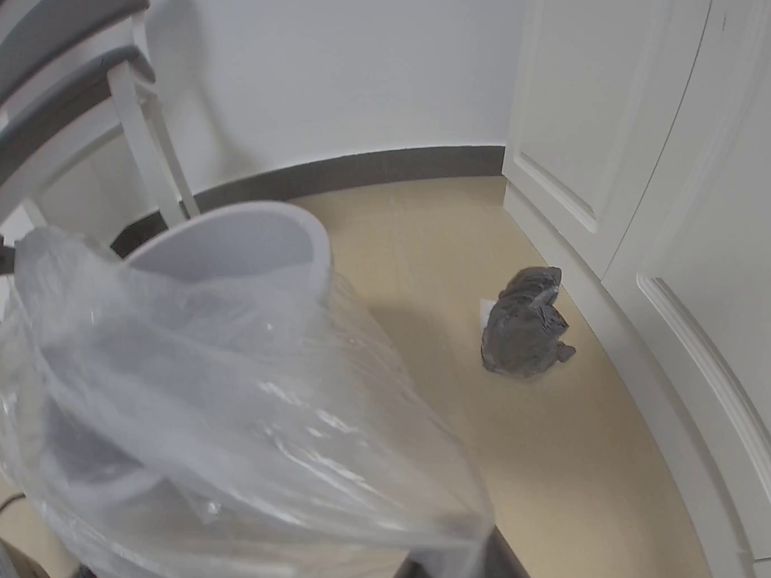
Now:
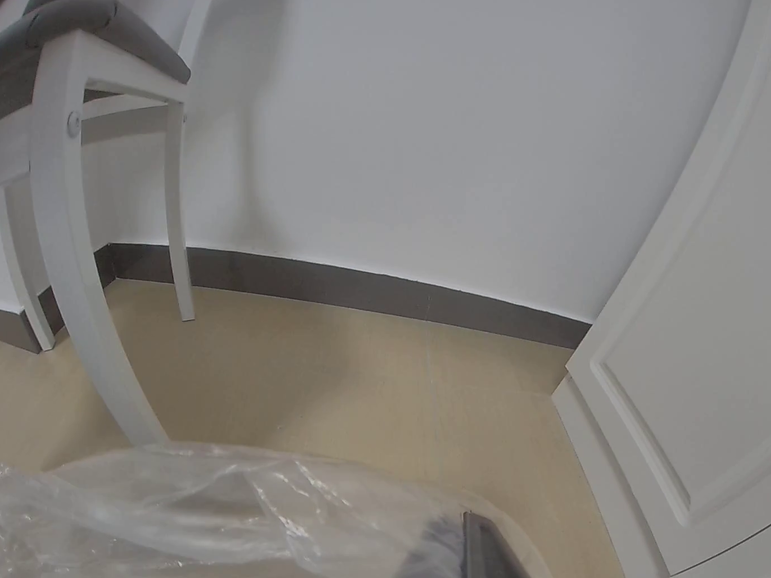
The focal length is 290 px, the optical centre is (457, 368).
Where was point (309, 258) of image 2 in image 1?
[281, 166]
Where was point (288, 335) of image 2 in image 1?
hidden
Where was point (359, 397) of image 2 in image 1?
[341, 236]
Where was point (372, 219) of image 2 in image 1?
[317, 118]
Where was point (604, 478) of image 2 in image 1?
[545, 241]
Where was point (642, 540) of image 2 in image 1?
[578, 269]
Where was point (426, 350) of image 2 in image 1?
[389, 199]
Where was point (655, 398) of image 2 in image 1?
[552, 154]
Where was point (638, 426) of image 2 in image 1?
[550, 182]
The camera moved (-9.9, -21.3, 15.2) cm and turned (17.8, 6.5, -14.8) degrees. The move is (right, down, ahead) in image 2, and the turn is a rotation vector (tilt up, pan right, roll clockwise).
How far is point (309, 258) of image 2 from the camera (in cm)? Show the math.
Same point in image 1: (281, 166)
Lens distortion: too large to triangulate
Depth by eye: about 53.4 cm
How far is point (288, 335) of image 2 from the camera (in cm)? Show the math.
Same point in image 1: hidden, so can't triangulate
Depth by eye: about 49.7 cm
